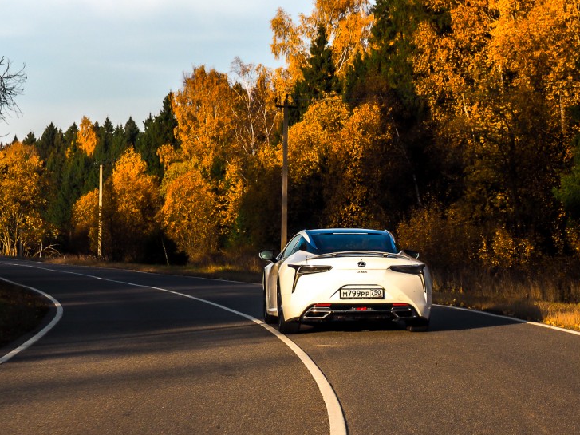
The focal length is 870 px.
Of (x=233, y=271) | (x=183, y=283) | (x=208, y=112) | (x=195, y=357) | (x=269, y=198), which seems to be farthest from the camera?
(x=208, y=112)

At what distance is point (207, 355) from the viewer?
10.5 m

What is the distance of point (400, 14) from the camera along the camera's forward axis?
147 feet

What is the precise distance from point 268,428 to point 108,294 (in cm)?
1707

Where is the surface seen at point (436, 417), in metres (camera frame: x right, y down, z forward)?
(1.14, 1.55, 6.74)

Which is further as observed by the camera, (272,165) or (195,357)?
(272,165)

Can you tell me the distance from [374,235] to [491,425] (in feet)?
23.8

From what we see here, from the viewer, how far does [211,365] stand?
967 centimetres

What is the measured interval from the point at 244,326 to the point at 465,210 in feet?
64.2

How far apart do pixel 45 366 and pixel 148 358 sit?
3.90ft

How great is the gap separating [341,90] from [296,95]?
144 inches

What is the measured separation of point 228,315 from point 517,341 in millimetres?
5983

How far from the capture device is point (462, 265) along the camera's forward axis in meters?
31.9

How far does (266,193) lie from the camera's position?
147 feet

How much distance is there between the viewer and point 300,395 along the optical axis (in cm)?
772

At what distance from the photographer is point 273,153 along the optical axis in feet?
154

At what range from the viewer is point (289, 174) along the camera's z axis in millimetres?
44026

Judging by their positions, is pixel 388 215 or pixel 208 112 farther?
pixel 208 112

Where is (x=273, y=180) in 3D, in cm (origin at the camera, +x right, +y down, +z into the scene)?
(-87, -190, 4491)

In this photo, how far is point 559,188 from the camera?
2867 cm

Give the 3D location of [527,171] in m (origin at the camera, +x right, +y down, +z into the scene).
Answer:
(8.51, -1.66, 31.03)

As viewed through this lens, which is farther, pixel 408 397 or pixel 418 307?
pixel 418 307

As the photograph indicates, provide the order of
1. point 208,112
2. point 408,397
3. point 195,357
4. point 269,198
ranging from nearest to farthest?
point 408,397
point 195,357
point 269,198
point 208,112
